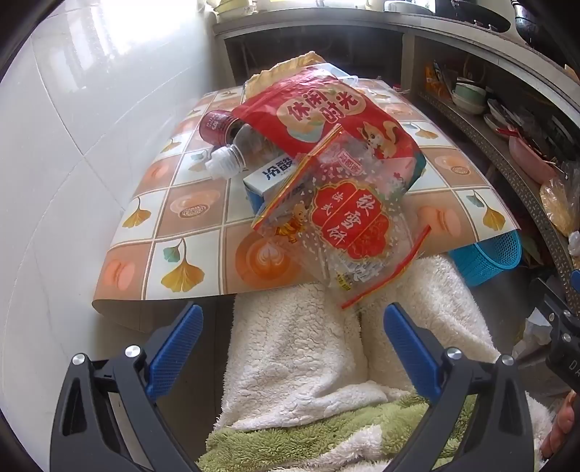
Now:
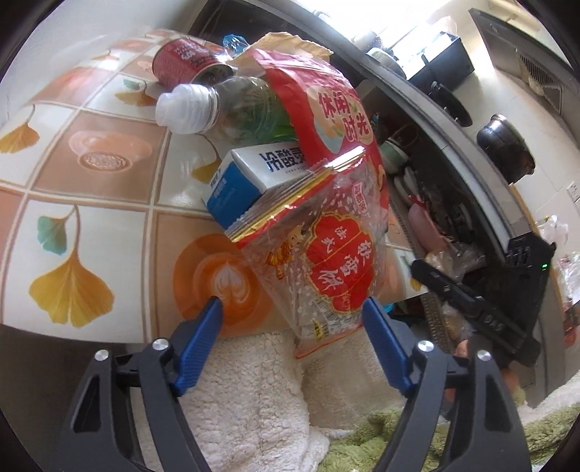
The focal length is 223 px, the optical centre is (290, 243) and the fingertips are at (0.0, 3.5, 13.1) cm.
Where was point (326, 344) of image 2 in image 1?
[367, 292]
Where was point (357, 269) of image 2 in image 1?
[360, 220]
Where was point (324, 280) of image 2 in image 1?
[335, 236]
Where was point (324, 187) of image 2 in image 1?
[306, 171]
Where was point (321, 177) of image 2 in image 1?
[301, 165]
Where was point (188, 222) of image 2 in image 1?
[244, 226]
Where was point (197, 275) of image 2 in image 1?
[249, 254]
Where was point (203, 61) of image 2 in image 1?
[224, 124]
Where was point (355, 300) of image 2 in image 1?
[370, 248]
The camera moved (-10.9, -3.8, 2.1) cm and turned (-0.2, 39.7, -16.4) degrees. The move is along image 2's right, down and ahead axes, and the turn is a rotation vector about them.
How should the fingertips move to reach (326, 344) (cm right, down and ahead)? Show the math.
Same point in image 1: (367, 292)
Lens distortion: small
Corrected for the turn = (367, 292) rotated by (0.2, -39.7, 16.4) degrees = (190, 290)
Parallax in x = 190 − 326 = -136 px
Pixels from centre = 190 − 290 = -100 px
Depth = (focal length × move right − pixels from centre × move ahead) / parallax = (223 × (-10.9) − (-100) × 2.1) / (-136) = (-2430.7 − (-210)) / (-136) = -2220.7 / (-136) = 16.3 cm
Right of the camera ≈ 2.9 cm
Down from the camera ≈ 8.0 cm
From the fingertips = (right, down, depth) − fingertips = (2.9, 8.0, 16.3) − (0.0, 3.5, 13.1) = (2.9, 4.5, 3.2) cm
Between the fingers? no
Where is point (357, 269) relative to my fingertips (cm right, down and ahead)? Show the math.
Same point in image 1: (360, 220)
Lens distortion: small
Corrected for the turn = (360, 220) rotated by (0.2, -39.7, 16.4) degrees = (205, 217)
Parallax in x = 205 − 357 = -152 px
Pixels from centre = 205 − 290 = -85 px
Depth = (focal length × move right − pixels from centre × move ahead) / parallax = (223 × (-10.9) − (-85) × 2.1) / (-152) = (-2430.7 − (-178.5)) / (-152) = -2252.2 / (-152) = 14.8 cm
Right of the camera ≈ 4.6 cm
Down from the camera ≈ 1.8 cm
From the fingertips = (right, down, depth) − fingertips = (4.6, 1.8, 14.8) − (0.0, 3.5, 13.1) = (4.6, -1.7, 1.7) cm
Between the fingers? no
